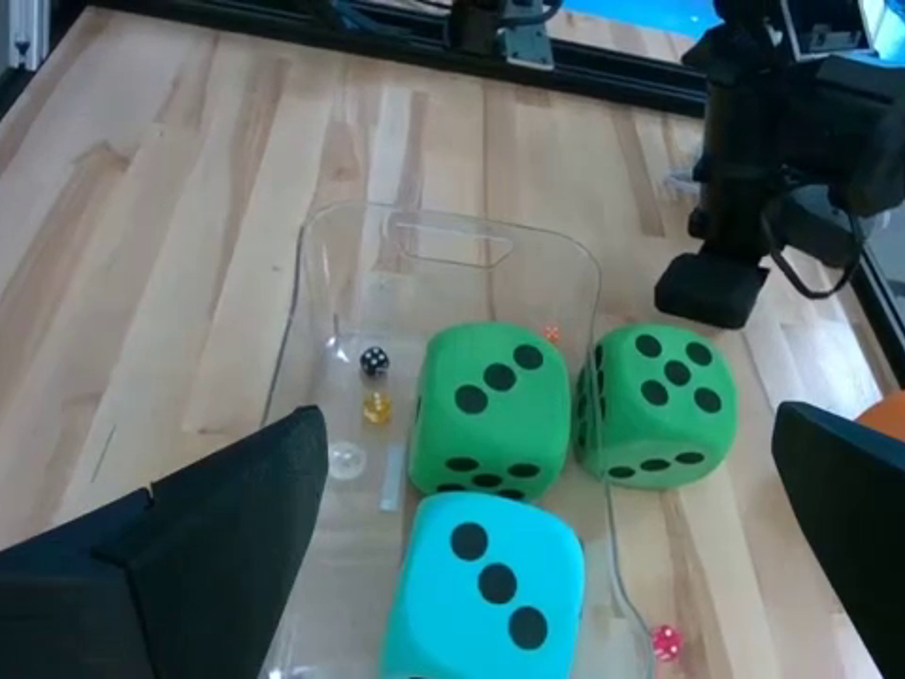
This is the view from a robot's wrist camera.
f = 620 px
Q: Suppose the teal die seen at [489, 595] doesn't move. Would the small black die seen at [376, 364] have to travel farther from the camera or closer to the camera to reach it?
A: closer
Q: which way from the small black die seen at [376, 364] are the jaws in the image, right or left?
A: right
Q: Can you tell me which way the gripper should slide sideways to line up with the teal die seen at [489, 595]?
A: left
